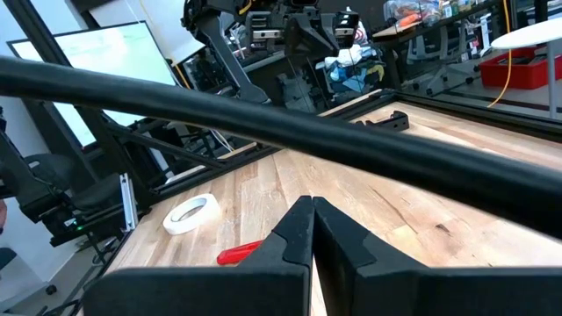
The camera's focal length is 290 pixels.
Input: How far does the camera sit from pixel column 56, row 285?
A. 62.6 inches
B. 130.3 inches
C. 188.0 inches
D. 90.3 inches
Output: D
Input: How much distance separates the camera from pixel column 307, row 219?
A. 5.5 inches
B. 3.3 inches
Output: B
Input: What's the straight distance from pixel column 527, row 265 over to pixel column 265, row 211?
A. 8.3 inches
B. 23.3 inches
C. 4.9 inches
D. 13.9 inches
Output: D
Input: Pixel column 527, row 265 or pixel column 80, row 50: which one is nearer the camera?
A. pixel column 80, row 50
B. pixel column 527, row 265
Output: B
Input: depth of pixel column 265, row 211
A. 27.6 inches
B. 19.6 inches
Output: B
Input: Estimate how far from the lens pixel column 316, row 292 is.
A. 30.5 inches
B. 11.7 inches
C. 18.9 inches
Output: B
